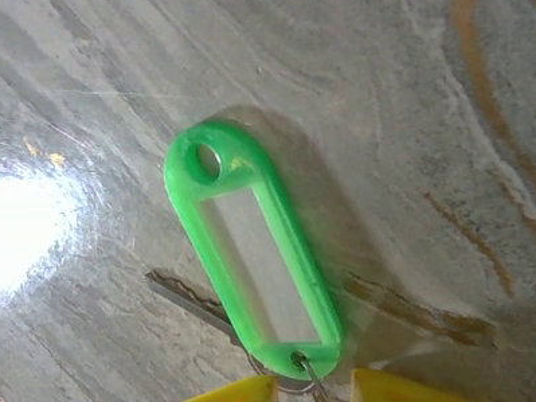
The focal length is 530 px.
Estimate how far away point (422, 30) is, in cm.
6.1
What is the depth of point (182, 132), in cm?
8.5
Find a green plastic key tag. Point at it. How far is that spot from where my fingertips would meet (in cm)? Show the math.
Where the fingertips would meet: at (315, 397), depth: about 9.3 cm
Green plastic key tag: at (225, 187), depth: about 8.5 cm
Ahead = object depth - fingertip depth = 8.5 - 9.3 = -0.8 cm
Right of the fingertips: about -1.5 cm
Down from the fingertips: about -3.7 cm
Straight-line distance = sqrt(ahead^2 + right^2 + down^2) = sqrt((-0.8)^2 + (-1.5)^2 + (-3.7)^2) = 4.1 cm
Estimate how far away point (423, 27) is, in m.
0.061
